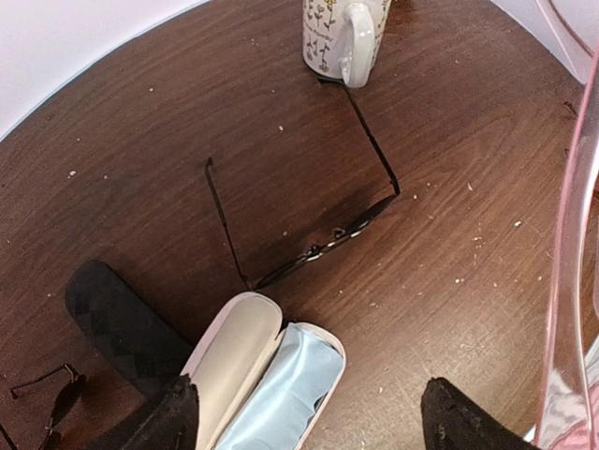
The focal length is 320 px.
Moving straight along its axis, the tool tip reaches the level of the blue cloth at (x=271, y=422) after 8 cm.
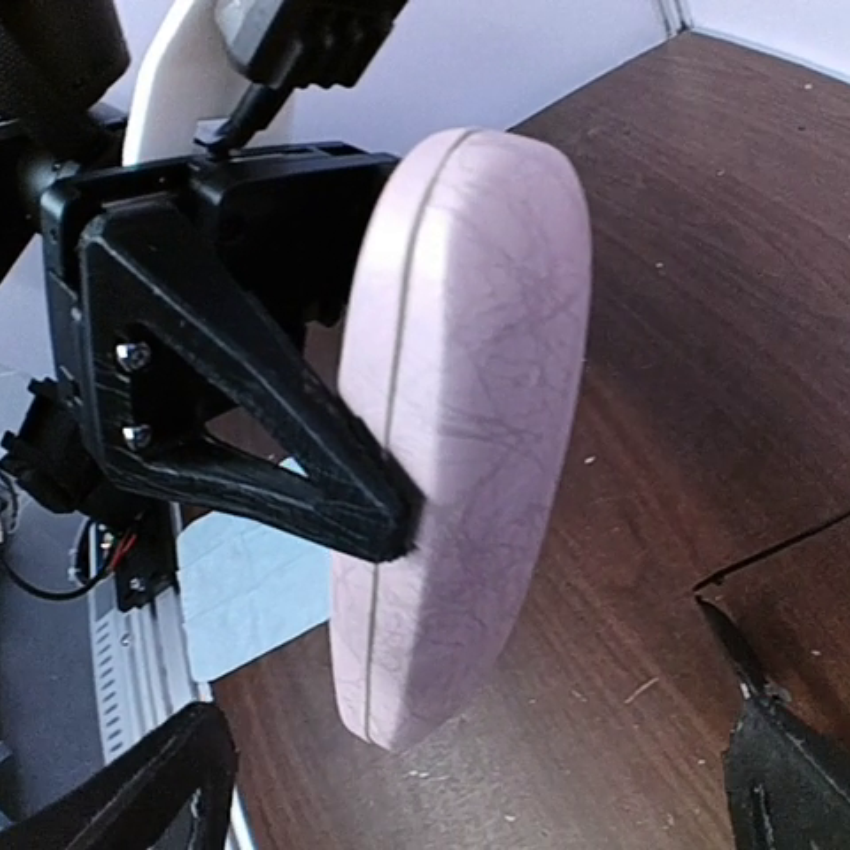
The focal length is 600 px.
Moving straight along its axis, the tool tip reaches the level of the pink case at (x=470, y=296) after 3 cm.
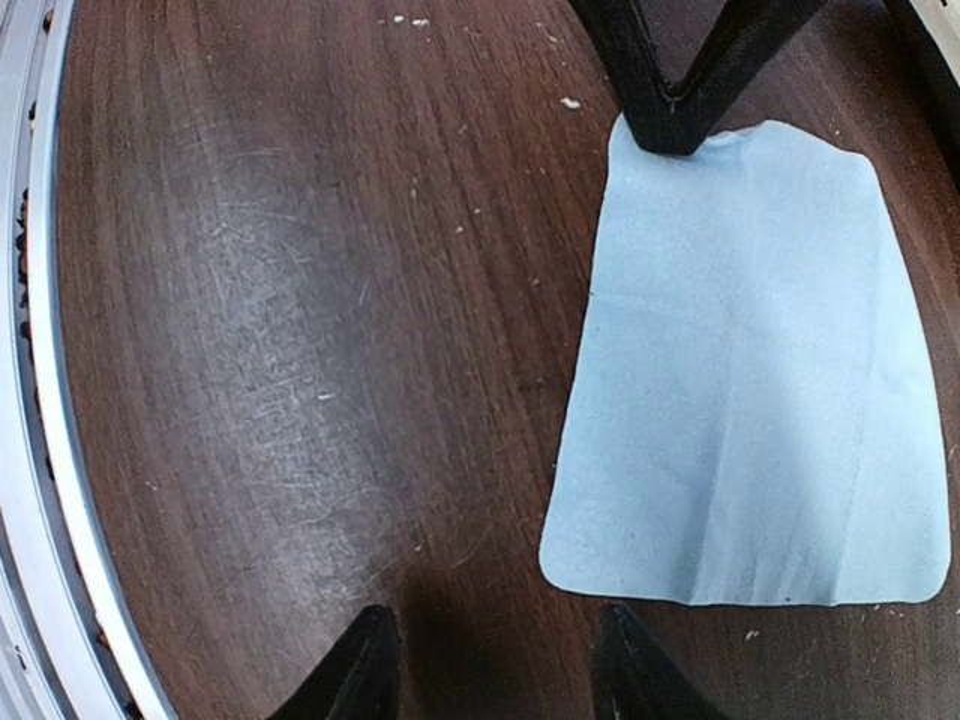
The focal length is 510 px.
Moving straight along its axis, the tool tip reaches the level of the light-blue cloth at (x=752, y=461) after 3 cm.
